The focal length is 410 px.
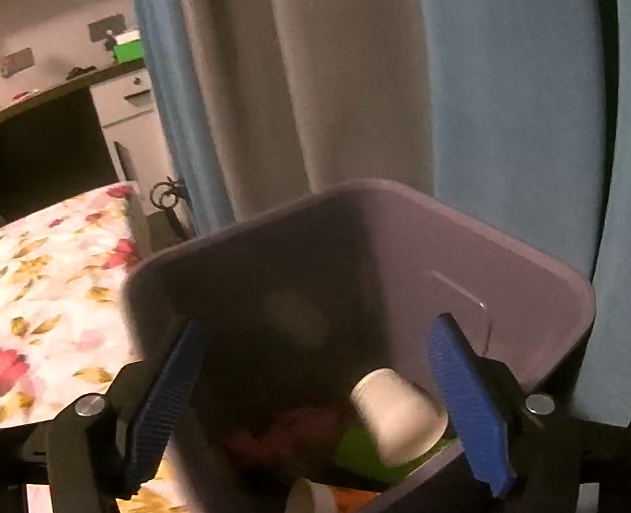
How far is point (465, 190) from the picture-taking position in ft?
0.92

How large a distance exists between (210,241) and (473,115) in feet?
0.68

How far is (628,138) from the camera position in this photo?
0.12m

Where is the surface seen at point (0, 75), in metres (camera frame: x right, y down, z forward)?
(-1.446, -0.794, 1.319)

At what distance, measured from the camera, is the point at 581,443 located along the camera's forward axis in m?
0.06

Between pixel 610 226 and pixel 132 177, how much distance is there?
1.43m

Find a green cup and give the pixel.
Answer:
[361,453]

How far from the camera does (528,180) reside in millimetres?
217

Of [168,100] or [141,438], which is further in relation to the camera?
[168,100]

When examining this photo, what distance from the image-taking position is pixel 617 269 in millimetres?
147

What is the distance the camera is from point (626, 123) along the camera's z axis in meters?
0.12

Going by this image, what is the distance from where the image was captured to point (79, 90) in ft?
3.73

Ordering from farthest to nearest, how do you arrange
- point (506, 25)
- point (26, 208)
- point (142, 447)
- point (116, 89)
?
1. point (26, 208)
2. point (116, 89)
3. point (506, 25)
4. point (142, 447)

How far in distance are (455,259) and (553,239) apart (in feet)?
0.29

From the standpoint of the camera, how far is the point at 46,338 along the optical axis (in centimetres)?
29.0

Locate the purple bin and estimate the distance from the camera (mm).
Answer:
[513,253], 244 mm

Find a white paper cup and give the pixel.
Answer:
[397,416]

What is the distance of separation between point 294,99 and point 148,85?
1.10 metres

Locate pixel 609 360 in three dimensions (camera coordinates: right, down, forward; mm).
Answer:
(143, 54, 158)

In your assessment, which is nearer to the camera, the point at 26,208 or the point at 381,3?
the point at 381,3
